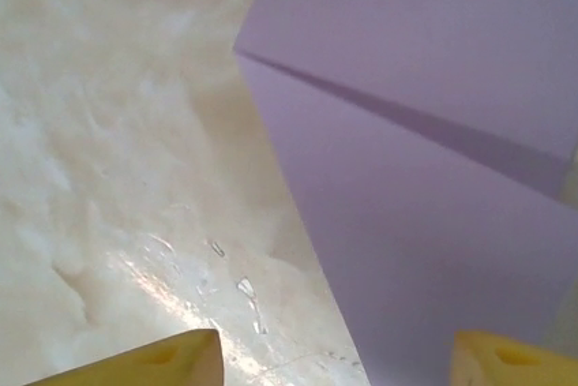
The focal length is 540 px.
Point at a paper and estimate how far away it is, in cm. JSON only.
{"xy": [426, 49], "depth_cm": 17.0}
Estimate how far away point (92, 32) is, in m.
0.199
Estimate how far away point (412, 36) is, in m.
0.172
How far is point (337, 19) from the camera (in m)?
0.178
